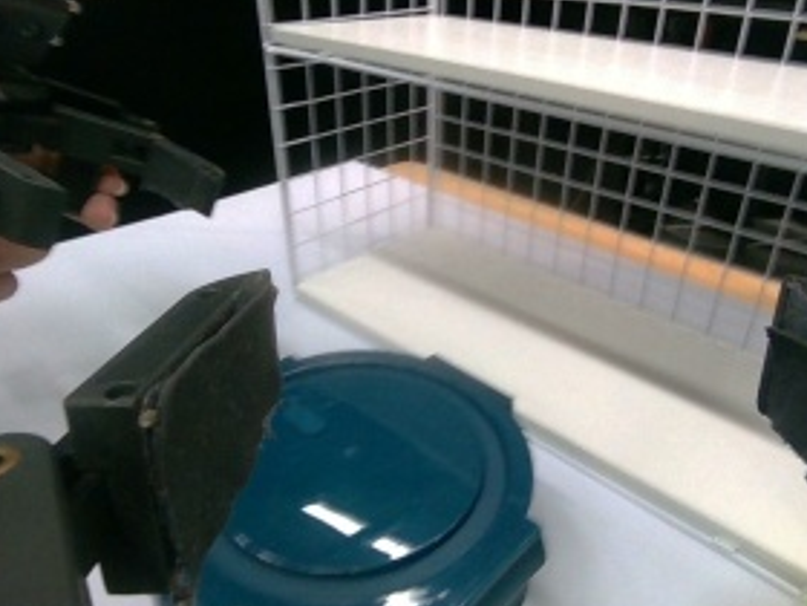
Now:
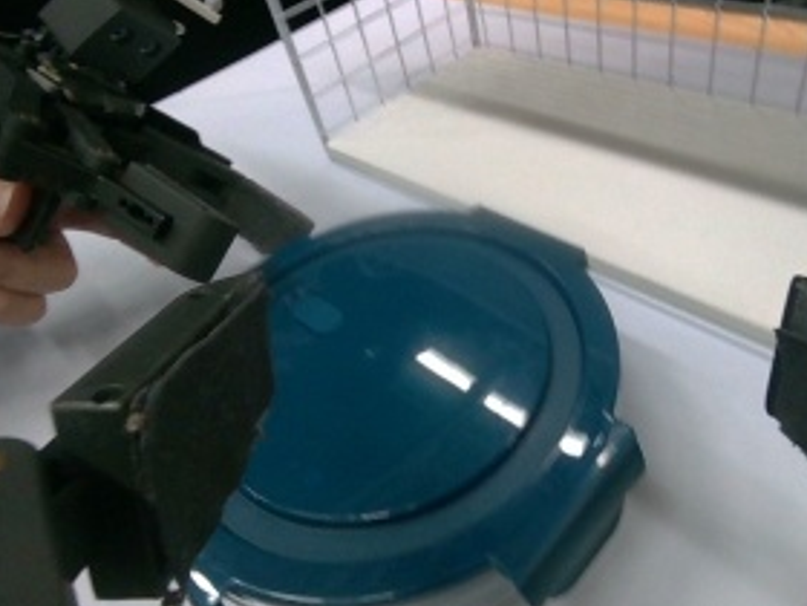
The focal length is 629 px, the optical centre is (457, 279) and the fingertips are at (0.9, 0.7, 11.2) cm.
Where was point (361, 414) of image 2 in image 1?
[334, 496]
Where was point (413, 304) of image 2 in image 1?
[380, 420]
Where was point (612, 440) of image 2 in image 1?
[524, 533]
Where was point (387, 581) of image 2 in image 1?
out of view
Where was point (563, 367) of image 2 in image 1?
[492, 481]
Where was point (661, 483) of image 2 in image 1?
[551, 594]
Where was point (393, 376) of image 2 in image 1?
[361, 471]
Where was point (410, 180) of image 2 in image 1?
[368, 326]
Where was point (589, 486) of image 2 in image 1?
[505, 564]
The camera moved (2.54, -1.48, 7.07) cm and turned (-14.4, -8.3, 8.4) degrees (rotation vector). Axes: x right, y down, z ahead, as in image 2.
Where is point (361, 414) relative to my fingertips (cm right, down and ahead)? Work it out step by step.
In image 1: (334, 496)
Lens distortion: small
With the camera's turn undone = (334, 496) rotated by (14.4, 8.3, -8.4) degrees = (450, 336)
Parallax in x = 450 − 361 = 89 px
Pixels from centre = 450 − 457 = -7 px
Depth = (focal length × move right − pixels from centre × move ahead) ÷ parallax = (629 × 2.54 − (-7) × 7.07) ÷ 89 = (1597.66 − (-49.49)) ÷ 89 = 1647.15 ÷ 89 = 18.5 cm
Right of the camera = (x − centre x) × depth ÷ focal length = (361 − 457) × 18.5 ÷ 629 = -2.8 cm
Down from the camera = (y − centre y) × depth ÷ focal length = (414 − 279) × 18.5 ÷ 629 = 4.0 cm
From the fingertips = (right, down, depth) − fingertips = (-2.8, 4.0, 18.5) − (0.9, 0.7, 11.2) = (-3.7, 3.3, 7.3) cm
Would closing now pinch that exact spot? no
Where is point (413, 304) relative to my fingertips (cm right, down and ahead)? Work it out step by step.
In image 1: (380, 420)
Lens distortion: small
With the camera's turn undone = (380, 420) rotated by (14.4, 8.3, -8.4) degrees = (482, 262)
Parallax in x = 482 − 413 = 69 px
Pixels from centre = 482 − 457 = 25 px
Depth = (focal length × move right − pixels from centre × move ahead) ÷ parallax = (629 × 2.54 − 25 × 7.07) ÷ 69 = (1597.66 − 176.75) ÷ 69 = 1420.91 ÷ 69 = 20.6 cm
Right of the camera = (x − centre x) × depth ÷ focal length = (413 − 457) × 20.6 ÷ 629 = -1.4 cm
Down from the camera = (y − centre y) × depth ÷ focal length = (304 − 279) × 20.6 ÷ 629 = 0.8 cm
From the fingertips = (right, down, depth) − fingertips = (-1.4, 0.8, 20.6) − (0.9, 0.7, 11.2) = (-2.3, 0.1, 9.4) cm
Would closing now pinch that exact spot? no
